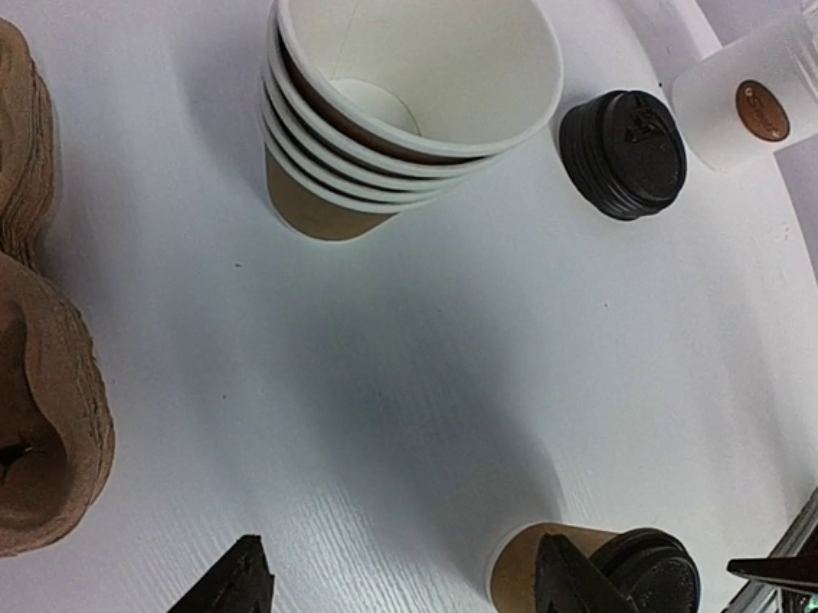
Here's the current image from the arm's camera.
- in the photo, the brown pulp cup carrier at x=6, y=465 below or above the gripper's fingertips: above
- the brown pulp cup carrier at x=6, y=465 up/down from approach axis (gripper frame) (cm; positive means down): 3.2
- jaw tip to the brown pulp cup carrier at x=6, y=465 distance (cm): 17.0
